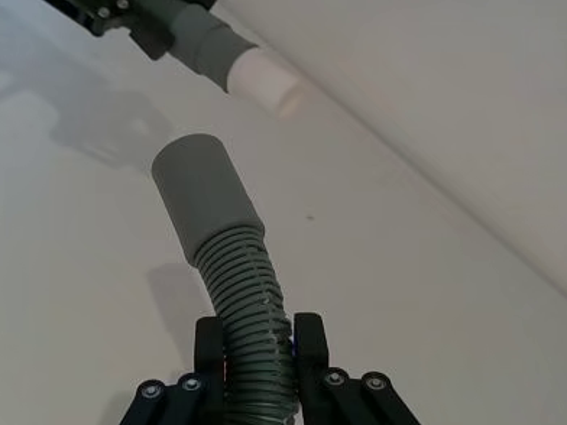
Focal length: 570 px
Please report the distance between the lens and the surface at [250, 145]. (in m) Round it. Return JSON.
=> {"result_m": 0.49}
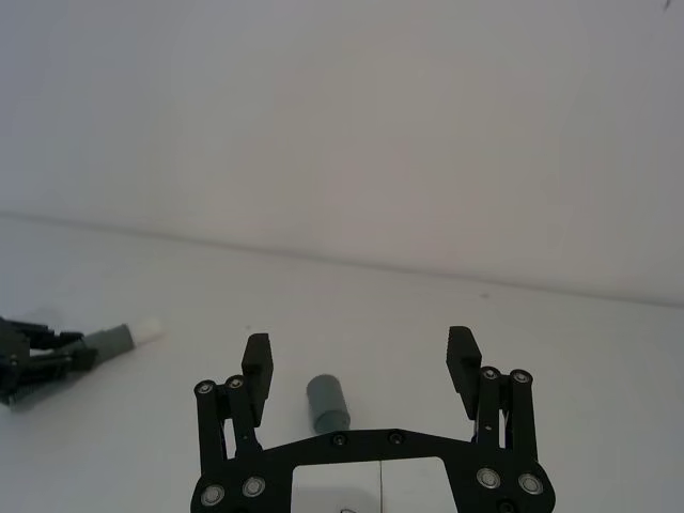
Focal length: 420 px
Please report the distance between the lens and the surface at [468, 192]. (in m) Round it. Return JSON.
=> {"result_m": 0.51}
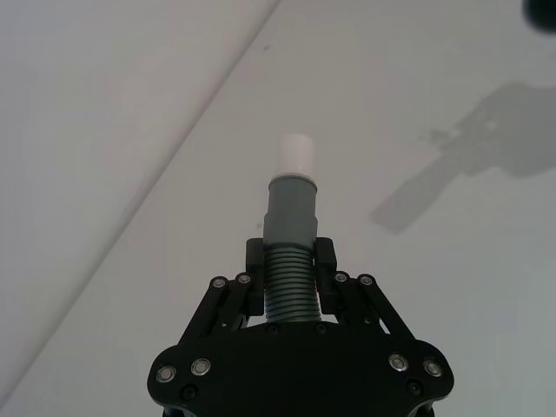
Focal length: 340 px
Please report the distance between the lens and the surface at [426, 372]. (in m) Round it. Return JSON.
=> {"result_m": 0.10}
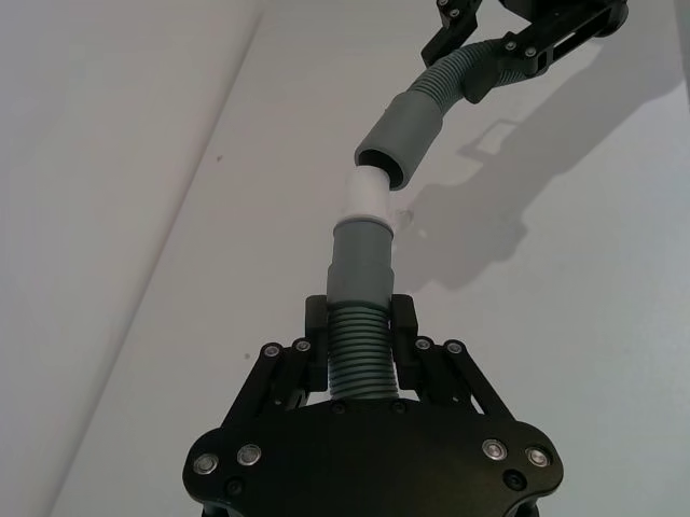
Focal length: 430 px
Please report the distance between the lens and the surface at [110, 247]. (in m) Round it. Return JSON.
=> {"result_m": 0.47}
